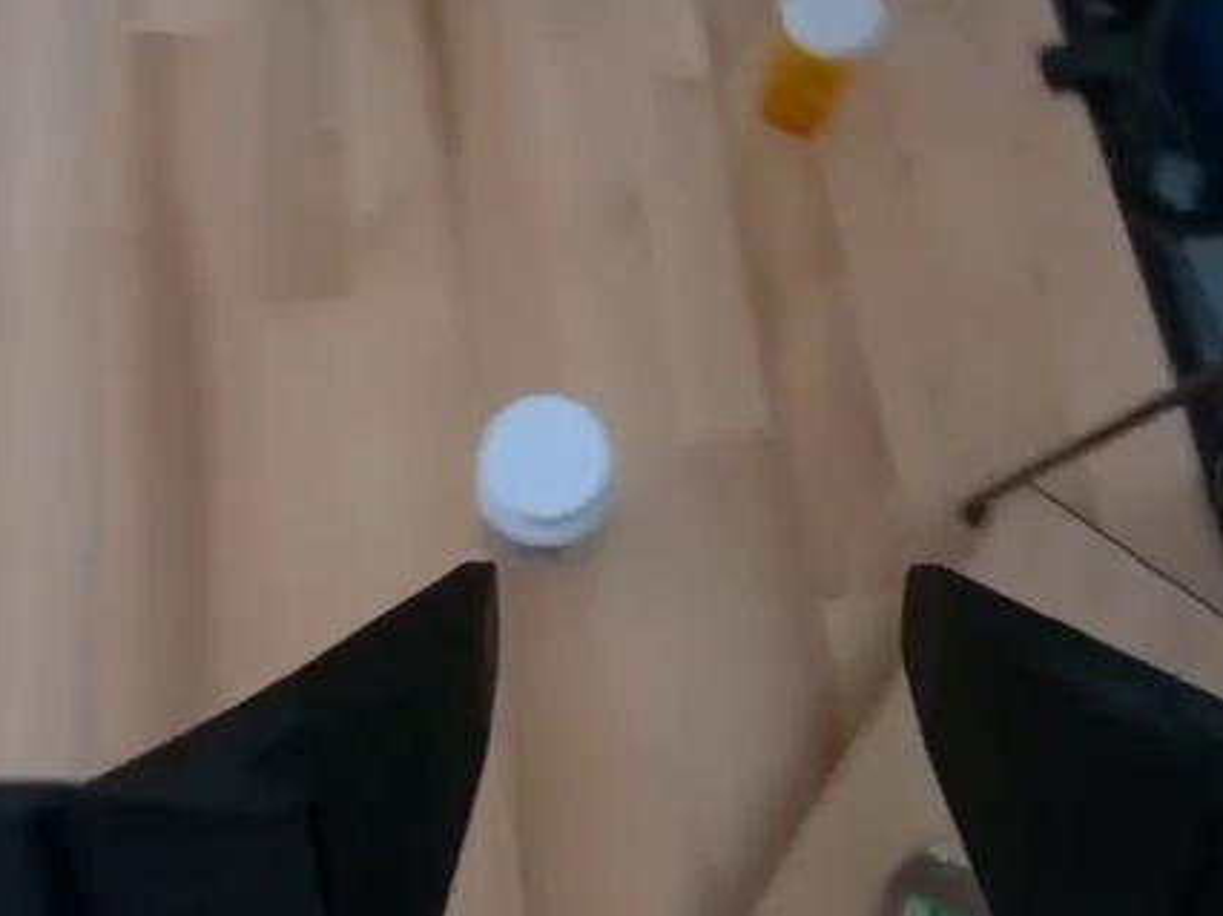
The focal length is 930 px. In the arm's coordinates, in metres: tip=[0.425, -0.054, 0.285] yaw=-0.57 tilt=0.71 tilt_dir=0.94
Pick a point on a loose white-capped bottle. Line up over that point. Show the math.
Loose white-capped bottle: at (541, 469)
Going straight down, the gripper lands at: (623, 752)
Gap right in the picture ≈ -0.032 m
Gap up in the picture ≈ 0.085 m
Picture right, in the arm's axes = (cos(yaw), sin(yaw)) = (cos(-0.57), sin(-0.57)) = (0.842, -0.540)
Picture up, in the arm's axes = (-sin(yaw), cos(yaw)) = (0.540, 0.842)
Move = gap right · picture right + gap up · picture up = -0.032 · (0.842, -0.540) + 0.085 · (0.540, 0.842) = (0.019, 0.089) m
Goal = tip + move = (0.425, -0.054) + (0.019, 0.089) = (0.444, 0.035) m
Length of the move = √(0.019² + 0.089²) = 0.091 m
Already lined up (within 0.02 m)? 0.091 ≥ 0.02, so no
